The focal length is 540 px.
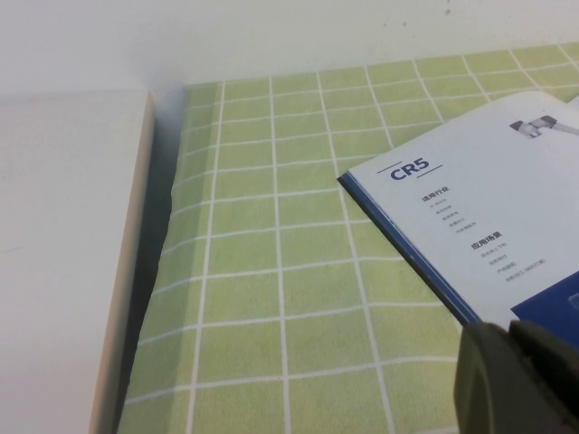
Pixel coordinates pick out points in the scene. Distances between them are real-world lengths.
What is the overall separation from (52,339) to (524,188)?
328mm

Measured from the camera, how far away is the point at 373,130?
475 millimetres

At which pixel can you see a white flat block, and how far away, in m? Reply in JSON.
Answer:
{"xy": [63, 254], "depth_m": 0.386}

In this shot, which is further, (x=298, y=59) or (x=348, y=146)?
(x=298, y=59)

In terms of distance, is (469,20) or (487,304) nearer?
(487,304)

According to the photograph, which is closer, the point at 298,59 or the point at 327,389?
the point at 327,389

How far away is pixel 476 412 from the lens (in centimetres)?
9.8

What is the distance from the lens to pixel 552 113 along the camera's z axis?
1.519 ft

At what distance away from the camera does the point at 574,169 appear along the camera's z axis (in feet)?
1.326

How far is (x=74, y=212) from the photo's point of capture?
0.422m

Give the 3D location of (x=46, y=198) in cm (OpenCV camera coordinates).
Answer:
(-19.1, -2.1, 44.0)

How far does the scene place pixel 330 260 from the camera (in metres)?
0.356

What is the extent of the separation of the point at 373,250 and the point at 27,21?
39.6cm

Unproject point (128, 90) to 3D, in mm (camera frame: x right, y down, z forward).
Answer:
(-165, -140, 575)

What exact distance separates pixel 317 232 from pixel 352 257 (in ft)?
0.113

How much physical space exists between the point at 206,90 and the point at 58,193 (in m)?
0.192

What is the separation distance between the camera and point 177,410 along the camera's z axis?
0.284 metres

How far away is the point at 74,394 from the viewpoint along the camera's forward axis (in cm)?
29.6
